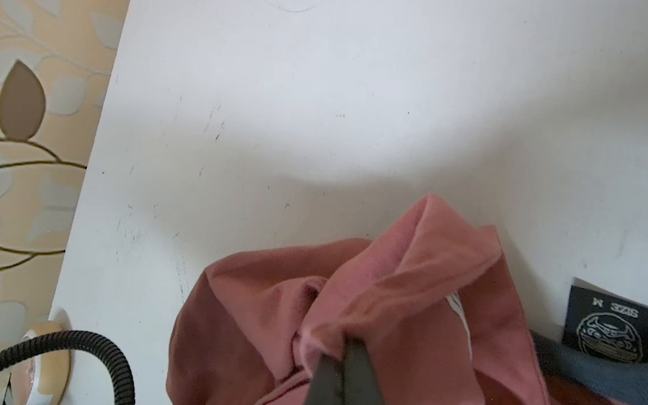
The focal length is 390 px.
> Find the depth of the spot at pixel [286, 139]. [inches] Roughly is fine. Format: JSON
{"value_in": 13}
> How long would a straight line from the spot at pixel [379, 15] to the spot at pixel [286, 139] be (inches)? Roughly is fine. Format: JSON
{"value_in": 5}
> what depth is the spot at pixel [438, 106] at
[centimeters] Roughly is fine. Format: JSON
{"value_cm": 25}
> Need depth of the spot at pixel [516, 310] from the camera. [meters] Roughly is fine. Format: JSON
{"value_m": 0.21}
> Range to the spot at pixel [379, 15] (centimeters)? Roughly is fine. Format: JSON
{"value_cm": 29}
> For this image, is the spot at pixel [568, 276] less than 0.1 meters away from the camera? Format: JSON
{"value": false}
